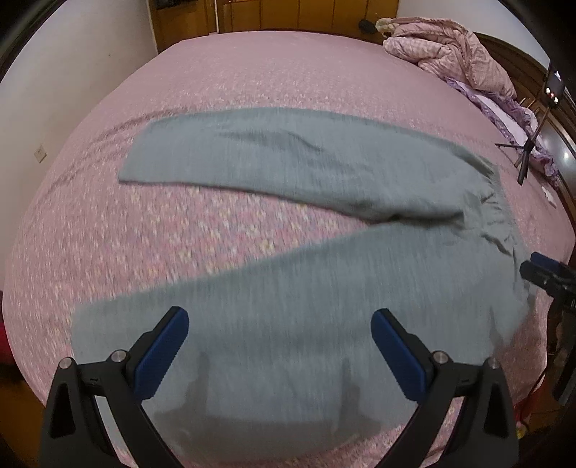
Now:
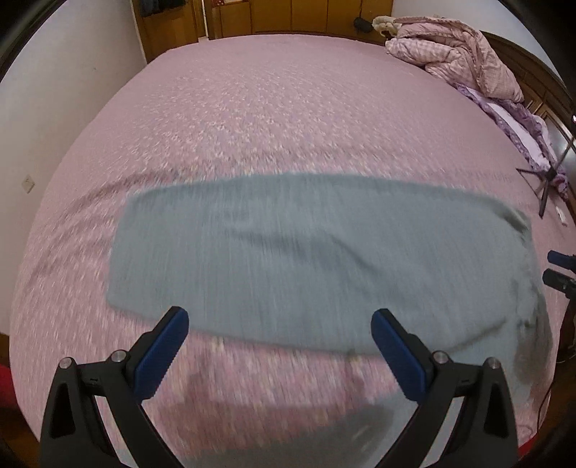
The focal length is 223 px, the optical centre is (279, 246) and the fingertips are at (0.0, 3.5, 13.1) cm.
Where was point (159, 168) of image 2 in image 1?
[173, 107]
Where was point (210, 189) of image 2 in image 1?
[210, 115]
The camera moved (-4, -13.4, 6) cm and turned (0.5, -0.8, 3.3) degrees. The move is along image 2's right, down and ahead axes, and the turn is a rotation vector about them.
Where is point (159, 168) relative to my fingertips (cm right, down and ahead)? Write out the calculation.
In image 1: (173, 107)
Lens distortion: too large to triangulate
Depth ≈ 26.1 cm
Right of the camera ≈ -16.5 cm
Down from the camera ≈ -10.7 cm
Offset = (right, down, depth) − fingertips = (-16.5, -10.7, 26.1) − (0.0, 3.5, 13.1) = (-16.5, -14.2, 13.0) cm
If I closed now, would that point be between the fingertips? no
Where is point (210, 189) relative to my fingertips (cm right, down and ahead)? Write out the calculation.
In image 1: (210, 115)
Lens distortion: too large to triangulate
Depth ≈ 23.6 cm
Right of the camera ≈ -7.8 cm
Down from the camera ≈ -6.4 cm
Offset = (right, down, depth) − fingertips = (-7.8, -6.4, 23.6) − (0.0, 3.5, 13.1) = (-7.8, -9.9, 10.5) cm
If I closed now, would that point be between the fingertips? no
